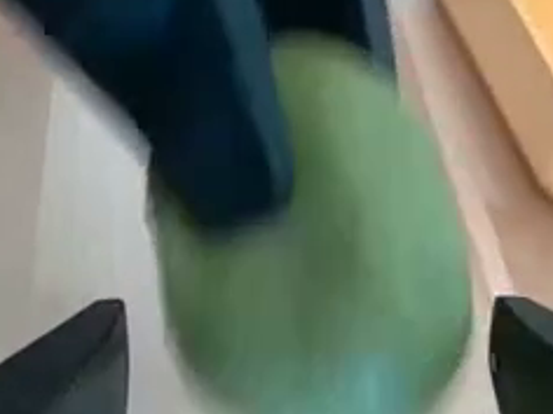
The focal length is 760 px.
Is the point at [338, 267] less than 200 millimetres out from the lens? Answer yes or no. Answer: Yes.
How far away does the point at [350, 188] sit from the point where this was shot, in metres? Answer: About 0.10 metres.
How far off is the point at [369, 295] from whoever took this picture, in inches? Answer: About 4 inches.
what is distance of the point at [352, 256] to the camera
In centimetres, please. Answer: About 10 centimetres.
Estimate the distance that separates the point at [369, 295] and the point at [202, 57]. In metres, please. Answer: About 0.04 metres.
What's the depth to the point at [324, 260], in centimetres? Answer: About 10 centimetres.
